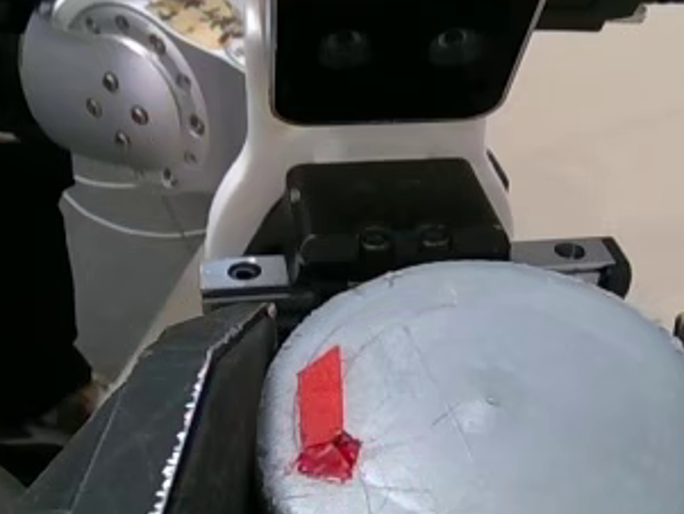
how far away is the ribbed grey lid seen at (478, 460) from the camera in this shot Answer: 81 millimeters
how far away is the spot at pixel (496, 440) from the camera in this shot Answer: 83 millimeters
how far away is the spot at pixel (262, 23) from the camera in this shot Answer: 140 millimeters
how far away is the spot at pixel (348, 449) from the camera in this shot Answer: 84 millimeters
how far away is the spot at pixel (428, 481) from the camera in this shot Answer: 80 millimeters
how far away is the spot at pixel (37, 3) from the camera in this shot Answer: 266 millimeters
